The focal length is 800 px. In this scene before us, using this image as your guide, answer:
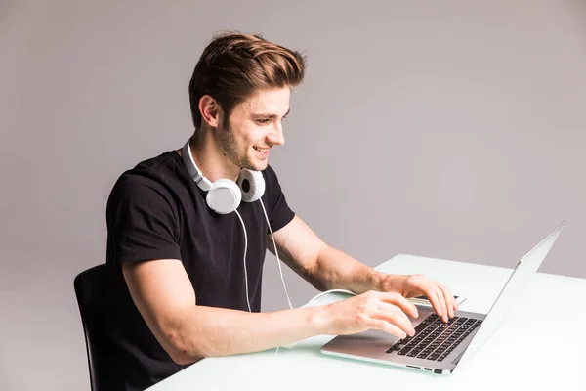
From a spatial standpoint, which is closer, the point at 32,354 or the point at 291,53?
the point at 291,53

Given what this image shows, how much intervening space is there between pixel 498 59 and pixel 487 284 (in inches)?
72.3

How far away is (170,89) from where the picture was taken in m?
4.13

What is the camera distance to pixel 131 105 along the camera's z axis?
165 inches

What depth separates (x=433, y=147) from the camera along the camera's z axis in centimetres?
378

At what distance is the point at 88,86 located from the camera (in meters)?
4.27

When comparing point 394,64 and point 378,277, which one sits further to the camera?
point 394,64

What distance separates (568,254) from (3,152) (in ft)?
9.94

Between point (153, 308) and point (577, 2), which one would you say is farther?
point (577, 2)

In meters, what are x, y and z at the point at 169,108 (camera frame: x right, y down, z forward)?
(-0.64, -0.45, 4.14)

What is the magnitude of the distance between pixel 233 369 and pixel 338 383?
0.20 metres

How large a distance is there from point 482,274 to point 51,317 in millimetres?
2304

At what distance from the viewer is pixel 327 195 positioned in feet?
13.0

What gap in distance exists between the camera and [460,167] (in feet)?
12.3

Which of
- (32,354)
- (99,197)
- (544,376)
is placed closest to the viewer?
(544,376)

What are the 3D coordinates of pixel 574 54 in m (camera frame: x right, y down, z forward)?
(1.25, -0.63, 3.57)

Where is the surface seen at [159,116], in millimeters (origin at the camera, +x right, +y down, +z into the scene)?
(-690, -407, 4156)

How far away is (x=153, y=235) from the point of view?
1.68 metres

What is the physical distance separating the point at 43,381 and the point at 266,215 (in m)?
1.55

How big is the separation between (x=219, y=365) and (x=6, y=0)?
351cm

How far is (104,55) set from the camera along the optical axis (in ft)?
13.9

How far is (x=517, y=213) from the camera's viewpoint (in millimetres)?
3730

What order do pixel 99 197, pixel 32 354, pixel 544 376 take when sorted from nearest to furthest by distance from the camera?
pixel 544 376
pixel 32 354
pixel 99 197
